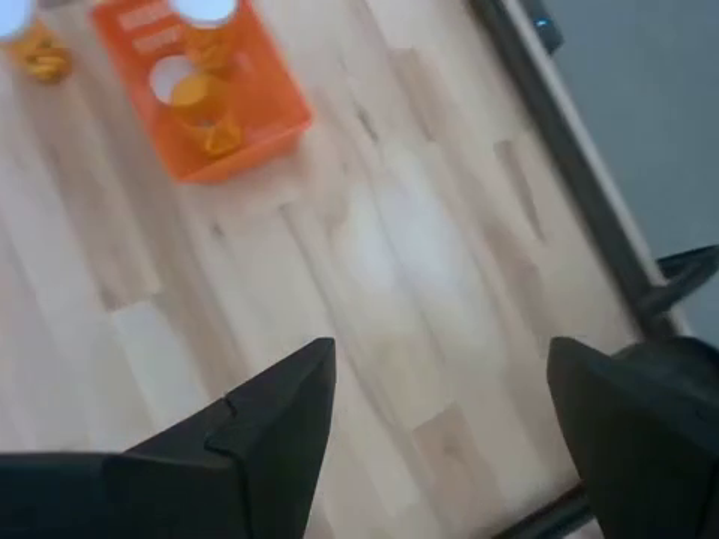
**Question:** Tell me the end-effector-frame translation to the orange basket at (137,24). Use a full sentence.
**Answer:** The gripper should go 215 millimetres to the left, 105 millimetres up and 324 millimetres forward.

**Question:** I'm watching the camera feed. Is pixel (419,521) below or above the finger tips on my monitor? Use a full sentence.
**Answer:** Pixel (419,521) appears below the finger tips in the 2D image.

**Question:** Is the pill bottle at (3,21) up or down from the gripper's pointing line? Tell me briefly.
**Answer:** It's up.

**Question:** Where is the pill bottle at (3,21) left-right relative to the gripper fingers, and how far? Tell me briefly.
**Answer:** Probably 285 millimetres to the left.

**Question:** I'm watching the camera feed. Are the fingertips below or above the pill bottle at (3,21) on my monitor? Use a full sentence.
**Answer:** The fingertips appear below the pill bottle at (3,21) in the 2D image.

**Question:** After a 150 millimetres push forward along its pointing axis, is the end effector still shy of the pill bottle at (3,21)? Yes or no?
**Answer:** yes

